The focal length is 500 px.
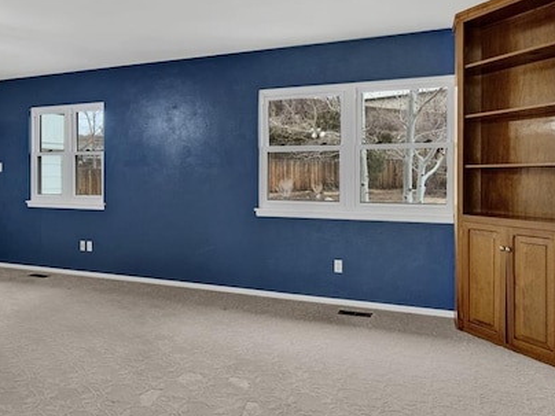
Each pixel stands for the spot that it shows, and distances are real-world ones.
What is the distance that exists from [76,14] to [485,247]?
359cm

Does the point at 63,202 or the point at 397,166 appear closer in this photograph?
the point at 397,166

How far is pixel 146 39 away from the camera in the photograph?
4.55 metres

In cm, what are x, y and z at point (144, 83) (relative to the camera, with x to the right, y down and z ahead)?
(-152, -143, 556)

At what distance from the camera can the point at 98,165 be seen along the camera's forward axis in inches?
236

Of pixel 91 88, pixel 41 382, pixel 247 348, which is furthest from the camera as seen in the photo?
pixel 91 88

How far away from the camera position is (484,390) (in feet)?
9.84

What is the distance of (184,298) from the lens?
4962 millimetres

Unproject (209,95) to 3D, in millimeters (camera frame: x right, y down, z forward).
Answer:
(-730, -1200, 5244)

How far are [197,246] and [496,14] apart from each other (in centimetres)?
350

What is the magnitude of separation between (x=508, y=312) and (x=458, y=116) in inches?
58.4

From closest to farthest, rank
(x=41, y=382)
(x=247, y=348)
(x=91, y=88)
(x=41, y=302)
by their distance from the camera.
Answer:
(x=41, y=382) < (x=247, y=348) < (x=41, y=302) < (x=91, y=88)

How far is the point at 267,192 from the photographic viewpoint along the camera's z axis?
5090 mm

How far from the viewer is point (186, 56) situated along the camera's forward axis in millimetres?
5255

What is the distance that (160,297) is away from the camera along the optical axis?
500cm

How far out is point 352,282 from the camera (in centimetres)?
480

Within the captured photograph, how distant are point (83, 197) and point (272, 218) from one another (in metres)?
2.59

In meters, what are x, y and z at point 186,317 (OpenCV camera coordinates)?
(-0.79, 0.95, 4.31)

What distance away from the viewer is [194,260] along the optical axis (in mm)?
5420

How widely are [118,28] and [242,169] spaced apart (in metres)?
1.81

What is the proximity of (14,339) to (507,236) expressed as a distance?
143 inches

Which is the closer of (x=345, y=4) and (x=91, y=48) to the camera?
(x=345, y=4)
